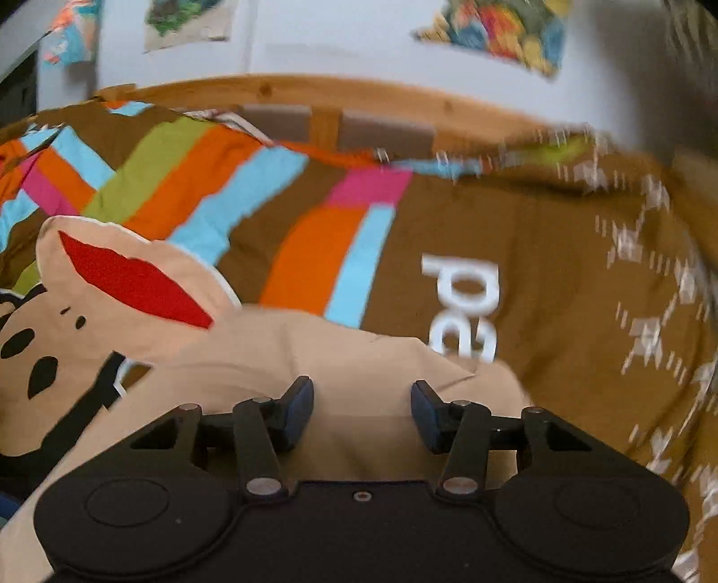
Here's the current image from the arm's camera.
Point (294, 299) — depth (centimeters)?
27.2 centimeters
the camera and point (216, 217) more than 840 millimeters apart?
No
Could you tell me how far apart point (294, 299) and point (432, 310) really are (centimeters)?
11.3 centimeters
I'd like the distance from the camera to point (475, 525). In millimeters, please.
45 millimeters
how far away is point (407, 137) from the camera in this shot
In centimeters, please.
43.2 centimeters
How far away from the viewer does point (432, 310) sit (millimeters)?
267 millimeters
